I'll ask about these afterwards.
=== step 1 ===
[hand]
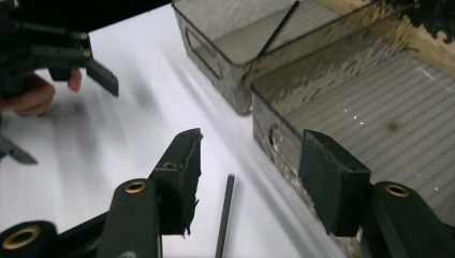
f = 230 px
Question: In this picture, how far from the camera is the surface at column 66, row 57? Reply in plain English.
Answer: About 8.9 inches.

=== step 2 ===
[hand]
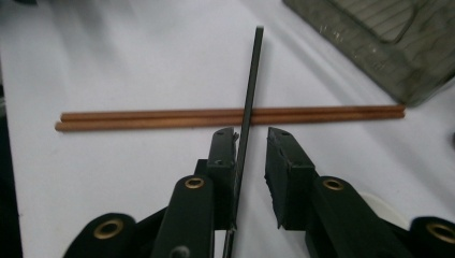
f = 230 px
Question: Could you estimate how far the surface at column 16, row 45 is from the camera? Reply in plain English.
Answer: Maybe 9.4 inches.

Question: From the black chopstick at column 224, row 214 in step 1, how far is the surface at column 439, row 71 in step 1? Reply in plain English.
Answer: Roughly 12.0 inches.

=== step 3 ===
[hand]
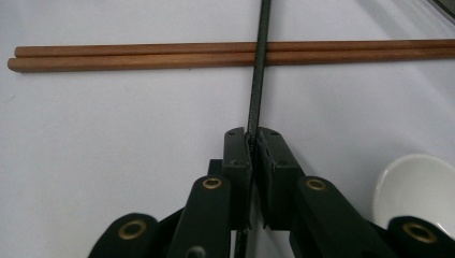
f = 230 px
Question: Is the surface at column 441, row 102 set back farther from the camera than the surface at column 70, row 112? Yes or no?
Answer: no

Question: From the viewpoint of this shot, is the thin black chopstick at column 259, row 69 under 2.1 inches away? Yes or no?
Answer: no

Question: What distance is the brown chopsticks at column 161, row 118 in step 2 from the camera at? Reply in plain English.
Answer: Maybe 6.8 inches.

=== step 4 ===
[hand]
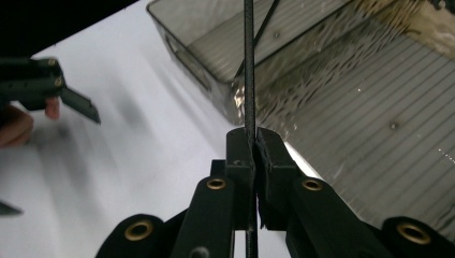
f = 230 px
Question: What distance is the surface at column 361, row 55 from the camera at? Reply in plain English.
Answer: Somewhere near 10.0 inches.

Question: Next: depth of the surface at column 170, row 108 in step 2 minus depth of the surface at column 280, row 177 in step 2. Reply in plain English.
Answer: The surface at column 170, row 108 in step 2 is farther by 4.0 inches.

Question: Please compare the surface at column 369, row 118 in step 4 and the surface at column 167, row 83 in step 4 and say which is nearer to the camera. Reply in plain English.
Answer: The nearer one is the surface at column 369, row 118 in step 4.

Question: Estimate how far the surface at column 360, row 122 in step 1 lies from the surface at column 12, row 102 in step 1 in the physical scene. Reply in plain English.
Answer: About 14.5 inches apart.

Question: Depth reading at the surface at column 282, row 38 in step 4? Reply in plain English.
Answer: Somewhere near 12.1 inches.

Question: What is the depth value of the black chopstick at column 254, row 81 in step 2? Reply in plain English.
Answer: About 7.0 inches from the camera.

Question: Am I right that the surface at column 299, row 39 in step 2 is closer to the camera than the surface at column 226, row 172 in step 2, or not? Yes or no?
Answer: no

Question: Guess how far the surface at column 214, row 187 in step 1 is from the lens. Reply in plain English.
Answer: Estimated at 8.9 inches.

